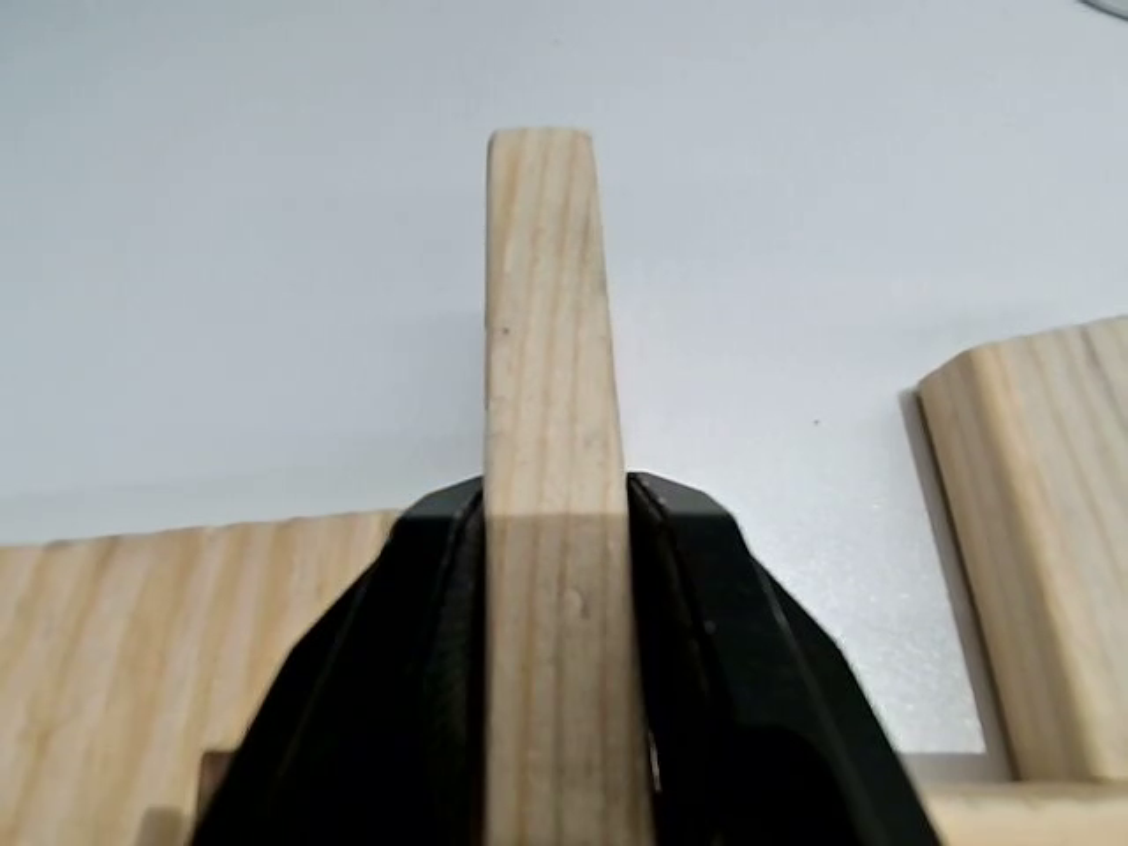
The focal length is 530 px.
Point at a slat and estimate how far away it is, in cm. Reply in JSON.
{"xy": [543, 300], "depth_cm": 9.3}
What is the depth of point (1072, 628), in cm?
7.2
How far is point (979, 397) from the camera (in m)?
0.087
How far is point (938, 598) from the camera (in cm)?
9.2
